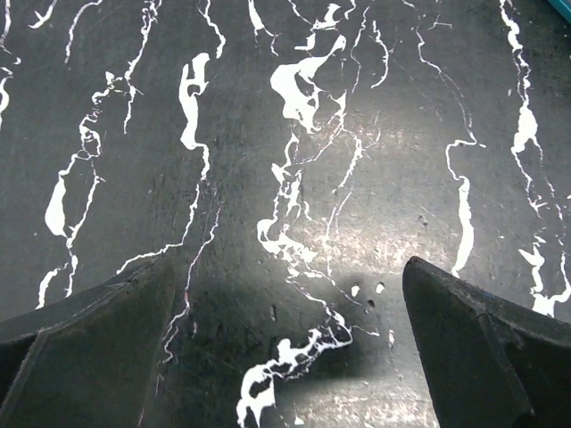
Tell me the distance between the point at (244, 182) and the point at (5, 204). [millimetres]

Roughly 111 mm.

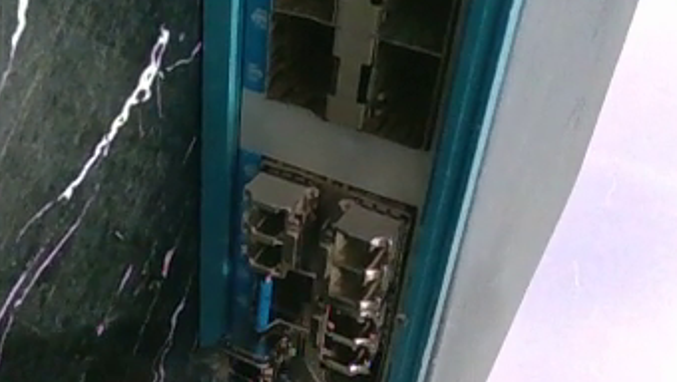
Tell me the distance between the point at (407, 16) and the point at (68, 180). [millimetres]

Roughly 48 mm.

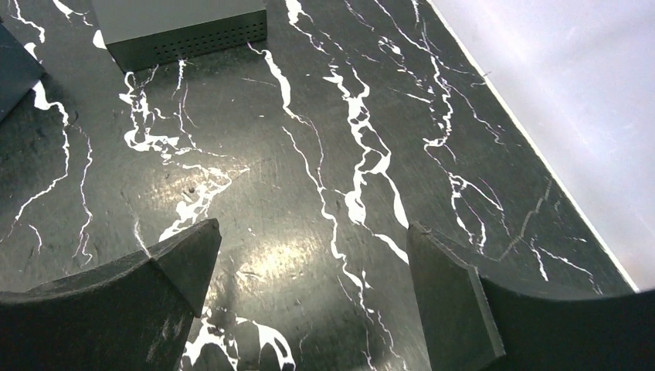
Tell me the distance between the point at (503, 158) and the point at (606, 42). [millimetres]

Roughly 92 mm.

